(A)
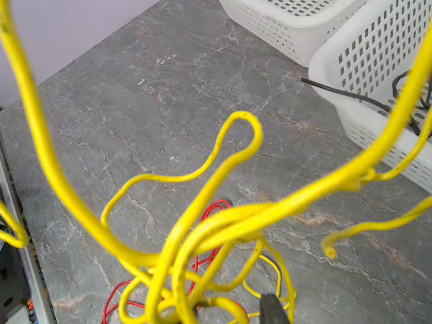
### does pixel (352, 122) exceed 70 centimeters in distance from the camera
no

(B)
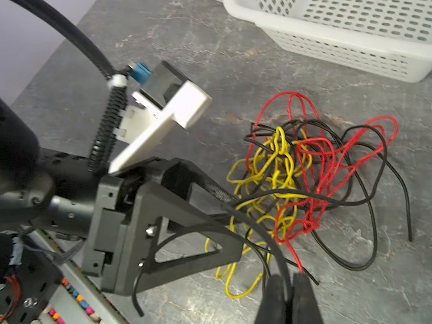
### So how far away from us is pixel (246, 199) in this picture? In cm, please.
It's about 31.9 centimeters away.

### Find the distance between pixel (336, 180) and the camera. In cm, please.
30.1 centimeters or so.

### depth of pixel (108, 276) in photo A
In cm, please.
It's roughly 34.6 centimeters from the lens.

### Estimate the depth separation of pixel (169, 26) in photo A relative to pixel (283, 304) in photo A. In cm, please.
25.9 centimeters behind.

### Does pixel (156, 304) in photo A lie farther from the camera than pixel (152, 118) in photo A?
no

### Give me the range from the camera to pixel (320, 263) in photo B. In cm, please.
It's 28.8 centimeters away.

